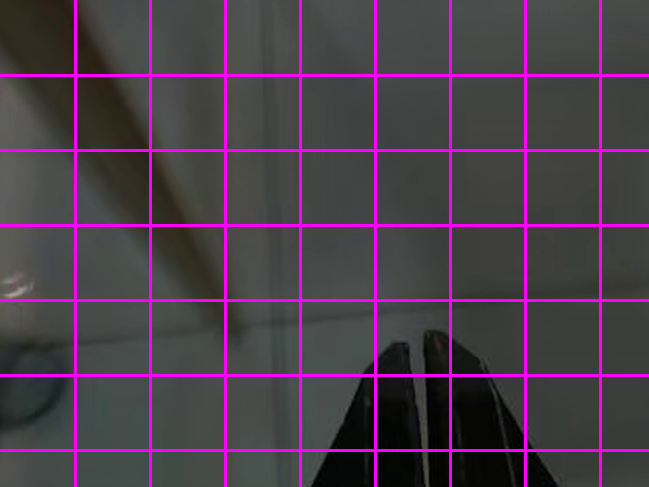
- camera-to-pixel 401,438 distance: 7.8 cm
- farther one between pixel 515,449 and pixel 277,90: pixel 277,90
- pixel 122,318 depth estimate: 81.7 cm
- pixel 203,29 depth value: 90.6 cm
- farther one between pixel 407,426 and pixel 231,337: pixel 231,337
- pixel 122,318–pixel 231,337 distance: 15.4 cm
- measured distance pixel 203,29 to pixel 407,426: 90.1 cm
